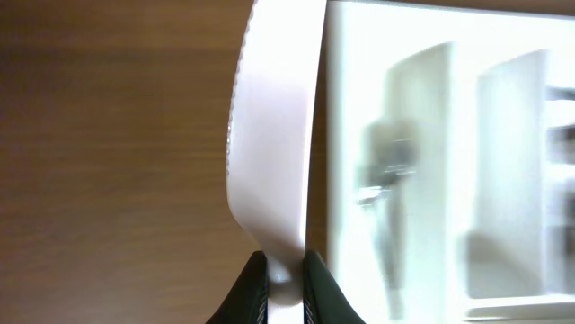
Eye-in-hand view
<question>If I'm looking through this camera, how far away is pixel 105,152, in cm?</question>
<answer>Approx. 23 centimeters.</answer>
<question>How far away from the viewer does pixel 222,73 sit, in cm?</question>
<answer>Approx. 25 centimeters.</answer>
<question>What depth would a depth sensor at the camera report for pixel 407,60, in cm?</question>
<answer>Approx. 24 centimeters.</answer>
